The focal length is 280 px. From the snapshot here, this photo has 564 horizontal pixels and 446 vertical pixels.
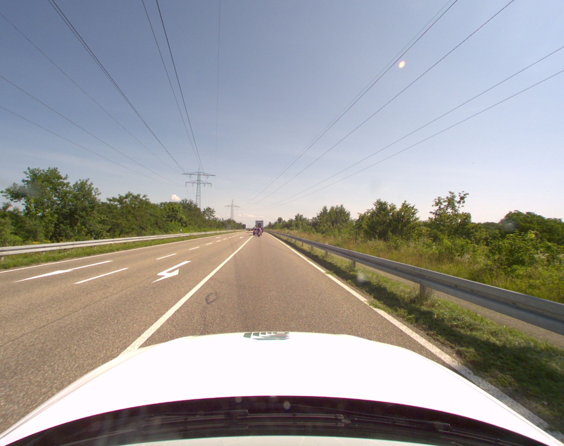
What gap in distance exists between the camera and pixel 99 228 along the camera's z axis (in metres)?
27.3

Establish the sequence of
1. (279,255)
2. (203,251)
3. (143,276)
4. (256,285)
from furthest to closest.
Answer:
1. (203,251)
2. (279,255)
3. (143,276)
4. (256,285)

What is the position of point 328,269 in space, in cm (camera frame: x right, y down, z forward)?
(163, 165, 1017)

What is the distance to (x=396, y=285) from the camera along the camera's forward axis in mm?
6930

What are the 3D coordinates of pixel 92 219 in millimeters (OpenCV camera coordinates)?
(-19394, -319, 27202)

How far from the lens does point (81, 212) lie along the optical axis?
26607 millimetres

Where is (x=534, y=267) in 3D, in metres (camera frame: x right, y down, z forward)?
(6.64, 1.18, 7.92)

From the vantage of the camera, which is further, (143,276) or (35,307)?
(143,276)

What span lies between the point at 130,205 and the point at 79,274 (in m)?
27.8

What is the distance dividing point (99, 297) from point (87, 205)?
86.9ft

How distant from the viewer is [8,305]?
507cm

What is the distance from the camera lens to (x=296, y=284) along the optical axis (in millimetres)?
7516

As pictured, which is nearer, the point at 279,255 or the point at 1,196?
the point at 279,255

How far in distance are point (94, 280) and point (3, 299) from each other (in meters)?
2.12

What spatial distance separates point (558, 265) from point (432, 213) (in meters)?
10.9

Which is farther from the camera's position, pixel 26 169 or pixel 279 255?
pixel 26 169

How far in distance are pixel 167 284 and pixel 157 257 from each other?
7683 millimetres

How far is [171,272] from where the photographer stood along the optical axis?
29.9ft

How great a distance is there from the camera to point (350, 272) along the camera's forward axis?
918 centimetres

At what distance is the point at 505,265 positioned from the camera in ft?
30.0

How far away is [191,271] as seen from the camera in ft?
31.4

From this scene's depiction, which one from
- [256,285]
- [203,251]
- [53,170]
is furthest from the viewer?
[53,170]

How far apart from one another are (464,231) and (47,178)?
109 feet
